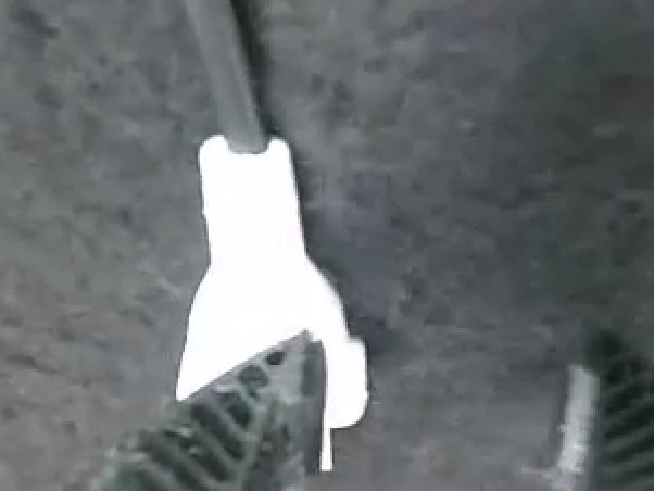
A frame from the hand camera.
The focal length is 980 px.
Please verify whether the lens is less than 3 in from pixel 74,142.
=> No
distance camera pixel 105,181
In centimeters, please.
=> 11.3 cm
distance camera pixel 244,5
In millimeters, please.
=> 95 mm
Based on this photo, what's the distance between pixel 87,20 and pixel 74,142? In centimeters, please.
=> 1.6 cm
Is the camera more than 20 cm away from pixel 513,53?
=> No
